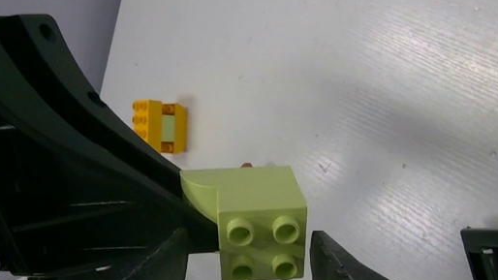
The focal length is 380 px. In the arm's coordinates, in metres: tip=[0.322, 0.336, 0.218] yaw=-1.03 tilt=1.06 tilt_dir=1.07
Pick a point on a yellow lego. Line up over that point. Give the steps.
Yellow lego: at (162, 124)
Spot straight below the gripper: (425, 210)
Gap right in the picture ~ -0.291 m
Gap up in the picture ~ 0.090 m
Picture right, in the arm's axes = (cos(yaw), sin(yaw)) = (cos(-1.03), sin(-1.03)) = (0.515, -0.857)
Picture up, in the arm's axes = (-sin(yaw), cos(yaw)) = (0.857, 0.515)
Move = gap right * picture right + gap up * picture up = -0.291 * (0.515, -0.857) + 0.090 * (0.857, 0.515) = (-0.073, 0.296) m
New position = tip + move = (0.322, 0.336) + (-0.073, 0.296) = (0.249, 0.632) m
Distance to move = sqrt((-0.073)**2 + 0.296**2) = 0.305 m
Lined up before the move (within 0.02 m)? 0.305 >= 0.02, so no
